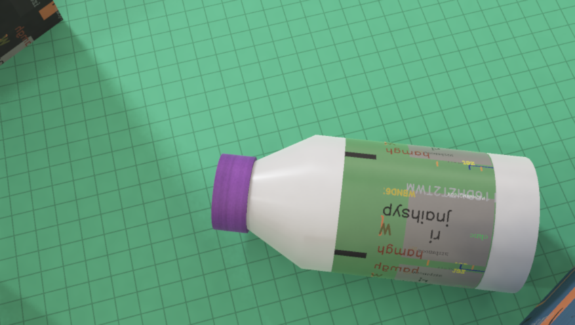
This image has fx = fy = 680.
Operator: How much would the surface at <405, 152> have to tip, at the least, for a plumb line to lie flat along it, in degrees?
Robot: 51
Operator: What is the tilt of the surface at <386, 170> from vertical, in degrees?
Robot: 76
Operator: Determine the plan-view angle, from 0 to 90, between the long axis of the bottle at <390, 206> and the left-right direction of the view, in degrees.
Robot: 7
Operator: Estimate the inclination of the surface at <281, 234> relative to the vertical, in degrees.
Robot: 28
